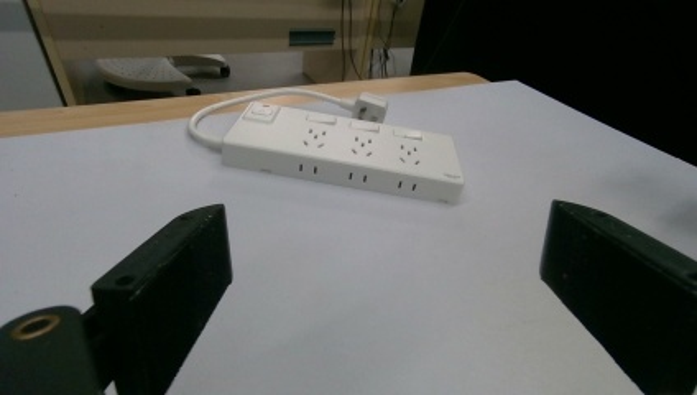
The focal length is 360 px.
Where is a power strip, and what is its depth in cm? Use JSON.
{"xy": [288, 142], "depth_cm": 31.8}
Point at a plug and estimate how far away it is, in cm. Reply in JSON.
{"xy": [369, 111], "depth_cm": 39.4}
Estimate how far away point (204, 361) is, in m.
0.186
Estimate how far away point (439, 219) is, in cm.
30.5
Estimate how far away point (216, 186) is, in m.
0.295
